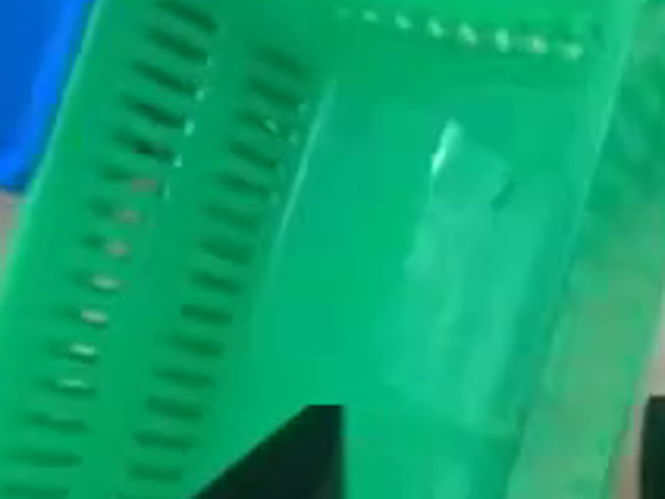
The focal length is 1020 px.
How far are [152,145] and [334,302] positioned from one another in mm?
51

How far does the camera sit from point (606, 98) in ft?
0.46

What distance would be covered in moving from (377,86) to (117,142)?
0.06 m

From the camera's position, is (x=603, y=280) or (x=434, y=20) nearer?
(x=603, y=280)

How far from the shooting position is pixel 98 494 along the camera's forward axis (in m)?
0.21

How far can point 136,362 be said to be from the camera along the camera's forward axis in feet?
0.69

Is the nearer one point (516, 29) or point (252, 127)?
point (516, 29)

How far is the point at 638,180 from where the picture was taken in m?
0.16

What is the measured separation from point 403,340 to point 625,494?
72mm

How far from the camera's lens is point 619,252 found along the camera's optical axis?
0.15m

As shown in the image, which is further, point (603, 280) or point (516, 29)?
point (516, 29)

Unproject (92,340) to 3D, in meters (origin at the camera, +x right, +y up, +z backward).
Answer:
(-0.047, -0.018, -0.203)

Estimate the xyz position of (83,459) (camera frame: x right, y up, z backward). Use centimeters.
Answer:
(-4.9, -4.2, -20.5)

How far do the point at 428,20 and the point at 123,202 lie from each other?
7.1 centimetres

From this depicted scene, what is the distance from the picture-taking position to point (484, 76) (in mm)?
210

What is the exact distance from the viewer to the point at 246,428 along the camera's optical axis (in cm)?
22.6

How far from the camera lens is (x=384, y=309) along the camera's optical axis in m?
0.21
